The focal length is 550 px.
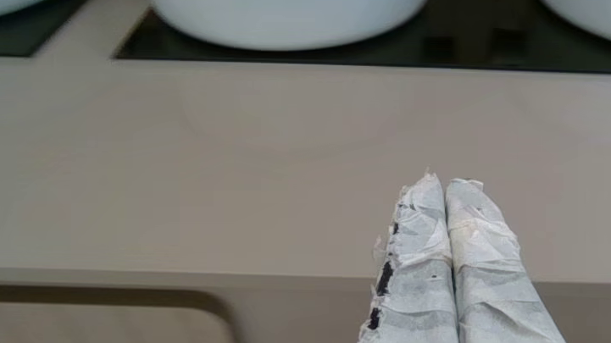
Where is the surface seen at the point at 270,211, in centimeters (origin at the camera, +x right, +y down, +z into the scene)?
(-2.4, 3.0, 41.9)

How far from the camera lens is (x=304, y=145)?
48.0 cm

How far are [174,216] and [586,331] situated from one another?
1.030ft

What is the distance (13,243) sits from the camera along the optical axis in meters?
0.416

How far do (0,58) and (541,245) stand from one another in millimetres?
568

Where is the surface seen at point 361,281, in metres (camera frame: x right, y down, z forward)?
(0.038, 0.073, 0.362)

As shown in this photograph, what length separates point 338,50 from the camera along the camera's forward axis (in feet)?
1.983

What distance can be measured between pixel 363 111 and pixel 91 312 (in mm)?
277

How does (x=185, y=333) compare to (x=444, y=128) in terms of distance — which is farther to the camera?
(x=444, y=128)

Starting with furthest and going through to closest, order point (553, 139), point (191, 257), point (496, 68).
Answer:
point (496, 68) → point (553, 139) → point (191, 257)

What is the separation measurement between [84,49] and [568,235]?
1.718 feet

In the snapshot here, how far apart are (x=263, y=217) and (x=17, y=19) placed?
44.8 cm

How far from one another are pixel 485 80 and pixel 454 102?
0.175ft

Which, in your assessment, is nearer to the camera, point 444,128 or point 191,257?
point 191,257

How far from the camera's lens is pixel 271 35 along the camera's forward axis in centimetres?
58.3

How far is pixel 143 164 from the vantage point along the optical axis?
0.475m

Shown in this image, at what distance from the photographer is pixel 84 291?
1.360ft

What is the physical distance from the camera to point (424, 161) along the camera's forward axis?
1.480 ft

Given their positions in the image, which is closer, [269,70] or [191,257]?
[191,257]

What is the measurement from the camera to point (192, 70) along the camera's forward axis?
0.590 metres

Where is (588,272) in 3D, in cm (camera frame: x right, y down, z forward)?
(19.1, 6.7, 34.2)

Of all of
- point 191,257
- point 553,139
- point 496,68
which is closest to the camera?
point 191,257

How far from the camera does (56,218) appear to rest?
433 millimetres
